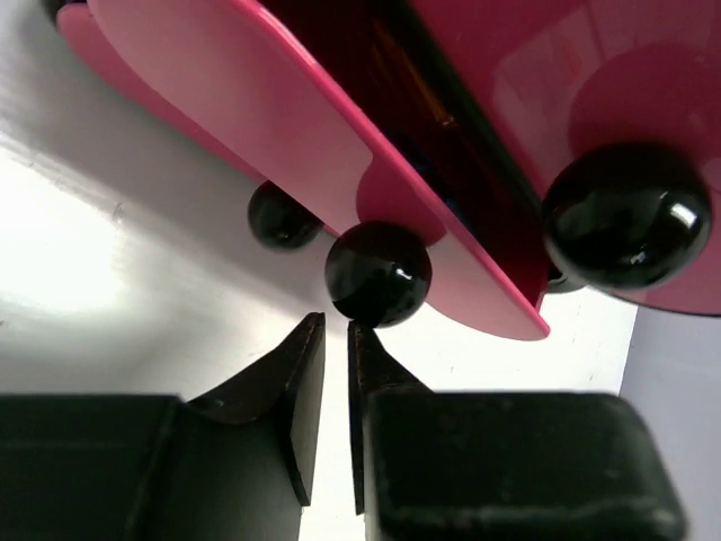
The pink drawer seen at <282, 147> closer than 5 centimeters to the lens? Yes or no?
no
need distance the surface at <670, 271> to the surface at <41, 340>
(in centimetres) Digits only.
18.5
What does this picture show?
It shows a dark gripper close to a round black knob on a glossy pink panel, with other similar panels and knobs around it over a pale surface.
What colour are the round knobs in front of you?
Shiny black
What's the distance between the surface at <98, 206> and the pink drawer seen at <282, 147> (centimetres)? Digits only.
9.0
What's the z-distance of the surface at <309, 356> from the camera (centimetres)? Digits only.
10.8
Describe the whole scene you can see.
Your two dark gripper fingers reach in from the bottom of the view, with a shiny black ball-shaped knob just beyond their tips. The knob is on a glossy pink panel with rounded corners, and more pink panels and black knobs are nearby. Behind them is a pale, whitish surface with a bright patch of light on the left.
